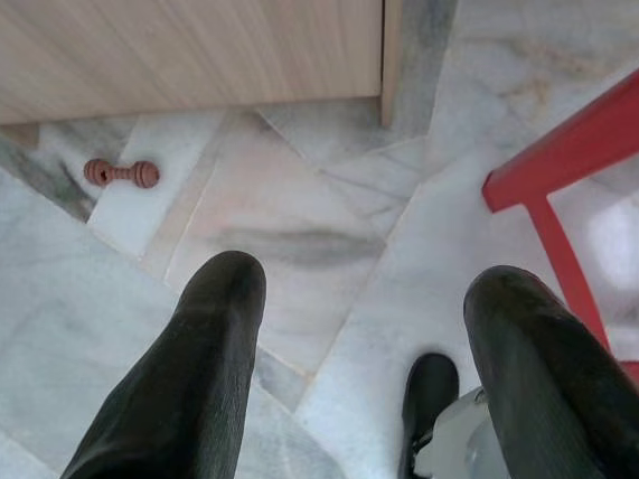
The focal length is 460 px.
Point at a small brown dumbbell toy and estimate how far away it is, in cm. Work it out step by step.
Position in the image: (122, 172)
Edge pixels: (84, 172), (159, 175)
Span in the image = sqrt((159 - 84)^2 + (175 - 172)^2) = 75 px
Physical span: about 11.5 cm
Distance = focal length * physical span / span in the image = 460 * 11.5 / 75 = 70.5 cm
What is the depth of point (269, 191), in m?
0.67
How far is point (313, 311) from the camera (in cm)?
65.0
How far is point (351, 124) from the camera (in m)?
0.67
